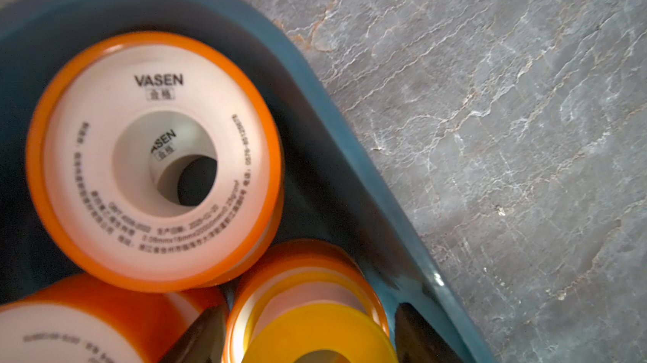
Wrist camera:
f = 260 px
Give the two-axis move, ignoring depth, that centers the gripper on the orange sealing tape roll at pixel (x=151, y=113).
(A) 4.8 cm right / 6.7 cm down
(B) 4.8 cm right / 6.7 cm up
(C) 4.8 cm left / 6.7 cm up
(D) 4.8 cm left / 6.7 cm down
C
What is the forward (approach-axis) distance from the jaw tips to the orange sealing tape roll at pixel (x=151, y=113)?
1.6 cm
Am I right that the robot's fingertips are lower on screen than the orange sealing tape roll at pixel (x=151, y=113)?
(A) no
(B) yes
B
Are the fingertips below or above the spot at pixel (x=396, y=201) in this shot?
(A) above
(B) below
B
